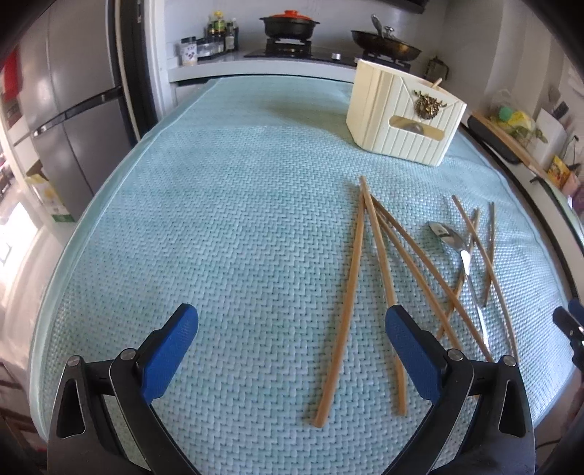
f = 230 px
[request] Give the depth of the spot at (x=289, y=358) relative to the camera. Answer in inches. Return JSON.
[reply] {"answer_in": 5.2}
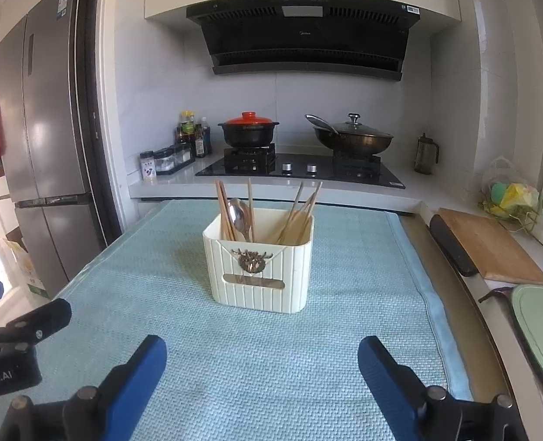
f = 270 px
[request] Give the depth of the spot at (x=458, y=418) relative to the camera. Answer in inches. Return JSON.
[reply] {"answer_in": 2.0}
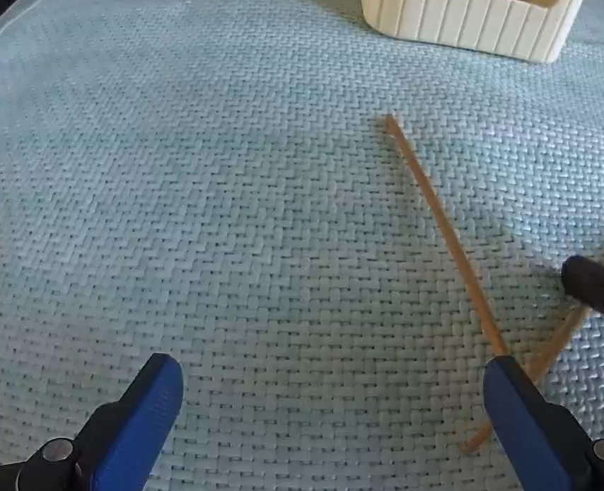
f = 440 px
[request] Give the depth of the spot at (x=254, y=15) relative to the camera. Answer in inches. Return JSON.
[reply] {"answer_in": 11.5}
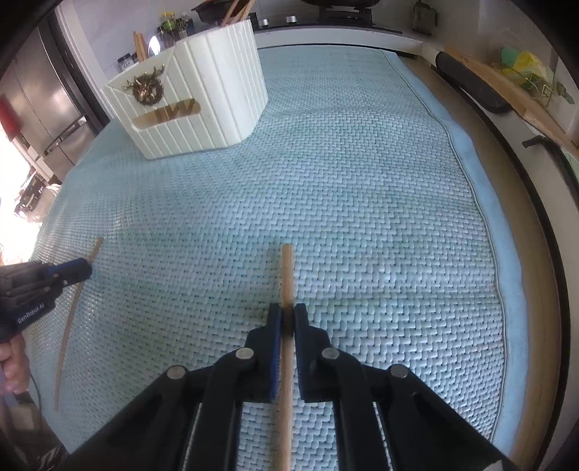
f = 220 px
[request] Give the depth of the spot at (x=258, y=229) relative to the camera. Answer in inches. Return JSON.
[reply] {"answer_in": 6.2}
